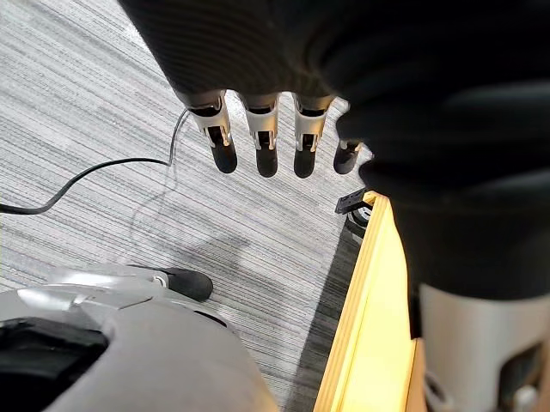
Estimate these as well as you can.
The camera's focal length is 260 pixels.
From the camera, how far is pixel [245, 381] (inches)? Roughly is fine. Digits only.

4

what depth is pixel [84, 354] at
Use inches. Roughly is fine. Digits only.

3

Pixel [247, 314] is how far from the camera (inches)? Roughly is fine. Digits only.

24

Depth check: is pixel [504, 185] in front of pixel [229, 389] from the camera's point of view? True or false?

True.

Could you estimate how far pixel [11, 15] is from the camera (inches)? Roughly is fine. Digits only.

20

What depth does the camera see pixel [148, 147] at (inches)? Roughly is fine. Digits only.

23

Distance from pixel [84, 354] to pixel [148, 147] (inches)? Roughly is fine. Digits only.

22

